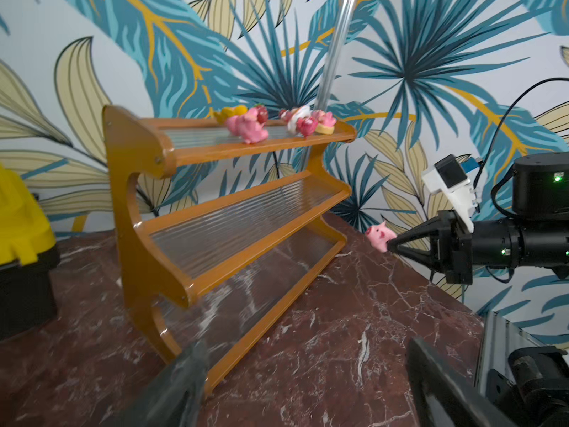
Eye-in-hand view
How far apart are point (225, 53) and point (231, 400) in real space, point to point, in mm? 643 millimeters
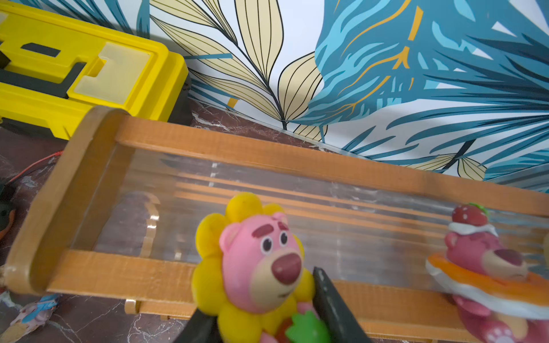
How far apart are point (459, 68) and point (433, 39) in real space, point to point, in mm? 68 millimeters
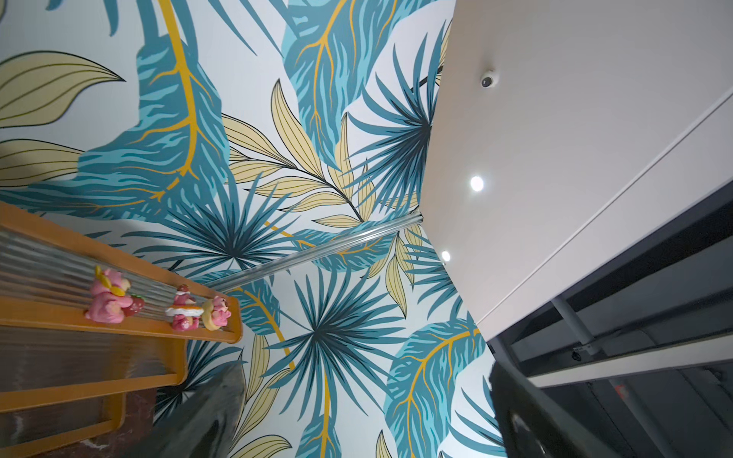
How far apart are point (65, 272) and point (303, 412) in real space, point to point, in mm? 625 millimeters
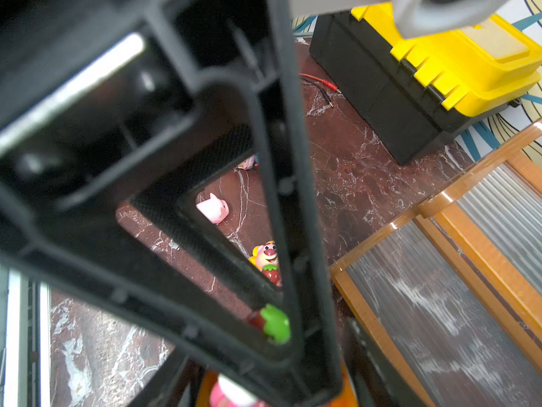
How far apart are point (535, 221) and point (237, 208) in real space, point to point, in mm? 308 millimeters
